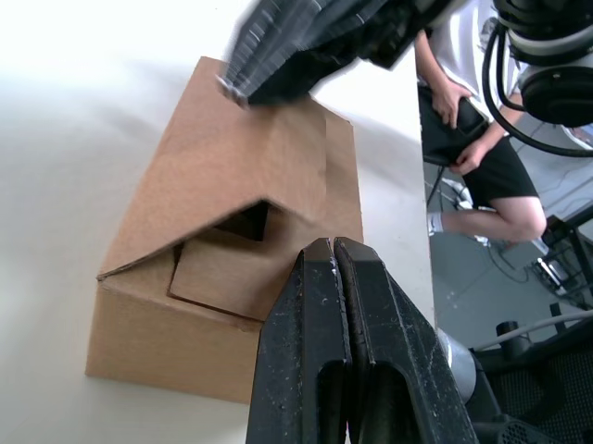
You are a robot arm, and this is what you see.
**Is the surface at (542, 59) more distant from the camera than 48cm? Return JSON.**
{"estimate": false}

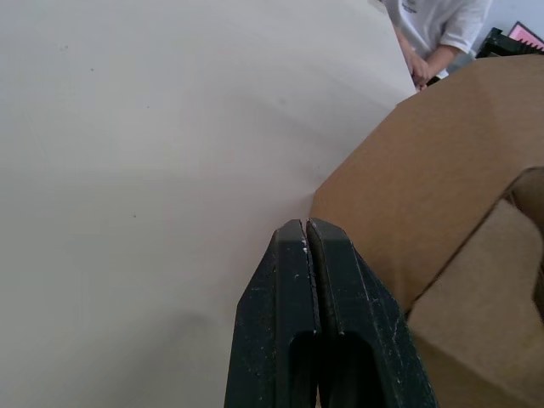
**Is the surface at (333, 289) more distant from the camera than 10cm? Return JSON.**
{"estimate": false}

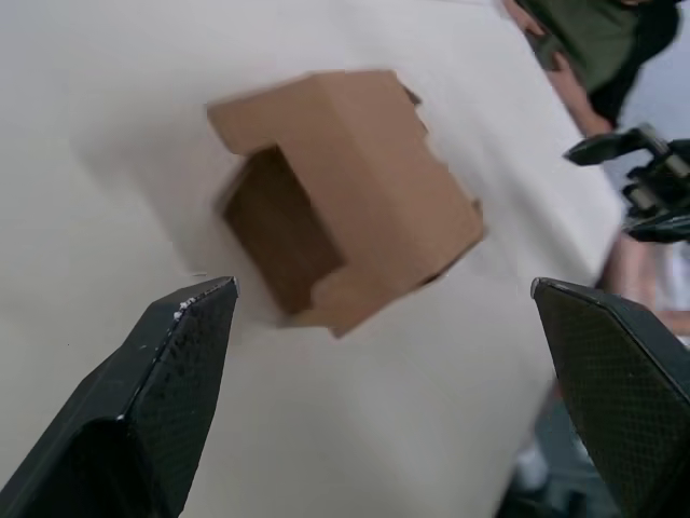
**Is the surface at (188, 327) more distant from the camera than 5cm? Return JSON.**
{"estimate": true}

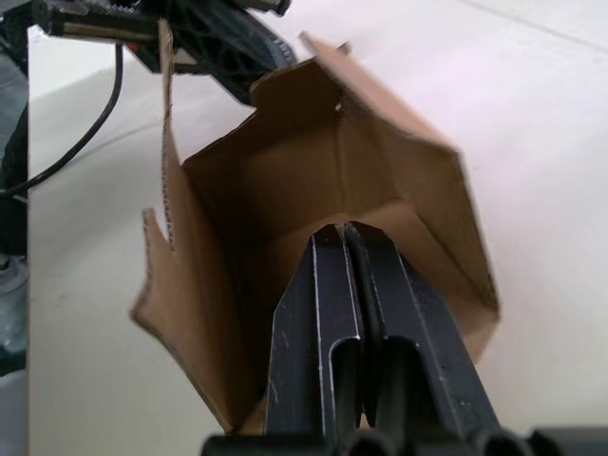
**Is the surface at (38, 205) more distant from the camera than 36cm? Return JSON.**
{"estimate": false}

